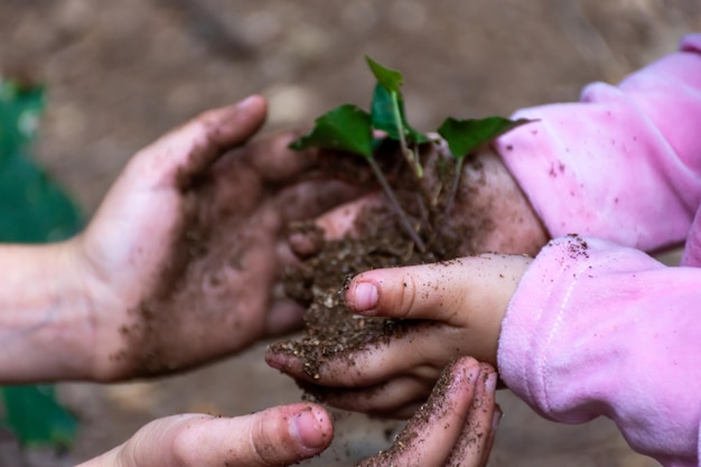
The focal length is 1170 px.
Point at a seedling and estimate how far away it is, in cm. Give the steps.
Location: (409, 140)
Opposite edges: (317, 120), (527, 122)
Size in pixels = sqrt((527 - 317)^2 + (122 - 120)^2) = 210 px
Actual size ≈ 7.5 cm
Distance from the camera = focal length * actual size / size in pixels = 1170 * 7.5 / 210 = 41.8 cm
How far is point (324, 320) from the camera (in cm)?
39.7
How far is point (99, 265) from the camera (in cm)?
44.2
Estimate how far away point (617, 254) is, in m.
0.370
